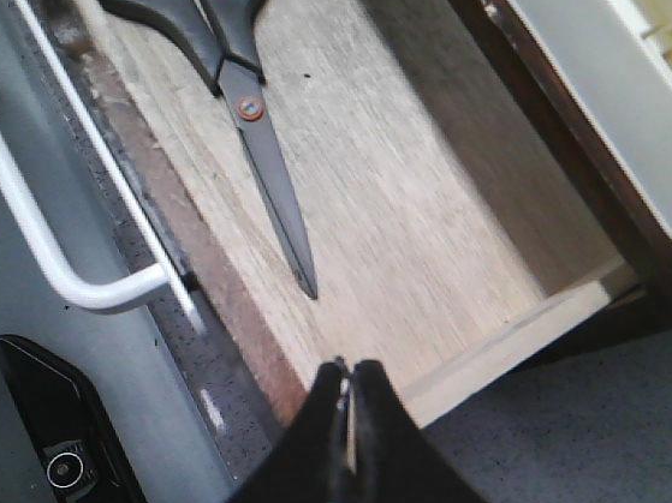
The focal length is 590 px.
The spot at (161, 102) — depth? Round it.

24 cm

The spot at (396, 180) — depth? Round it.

25 cm

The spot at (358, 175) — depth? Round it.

25 cm

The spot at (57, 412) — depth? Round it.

100 cm

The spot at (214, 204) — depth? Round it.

23 cm

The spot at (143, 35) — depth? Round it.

25 cm

